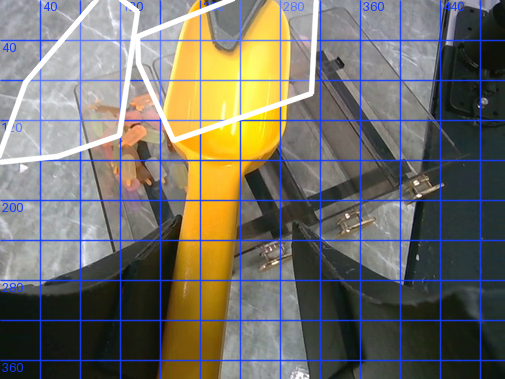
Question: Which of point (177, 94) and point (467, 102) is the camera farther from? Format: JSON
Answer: {"estimate": "point (467, 102)"}

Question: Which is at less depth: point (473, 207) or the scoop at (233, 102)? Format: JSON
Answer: {"estimate": "scoop at (233, 102)"}

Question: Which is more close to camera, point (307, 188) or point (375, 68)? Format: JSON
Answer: {"estimate": "point (307, 188)"}

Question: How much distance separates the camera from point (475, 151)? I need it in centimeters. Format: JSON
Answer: {"estimate_cm": 36.0}

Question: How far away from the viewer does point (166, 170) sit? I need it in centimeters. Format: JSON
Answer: {"estimate_cm": 33.6}

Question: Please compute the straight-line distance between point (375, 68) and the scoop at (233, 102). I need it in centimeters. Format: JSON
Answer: {"estimate_cm": 31.2}

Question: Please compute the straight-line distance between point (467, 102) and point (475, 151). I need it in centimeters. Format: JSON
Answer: {"estimate_cm": 6.8}

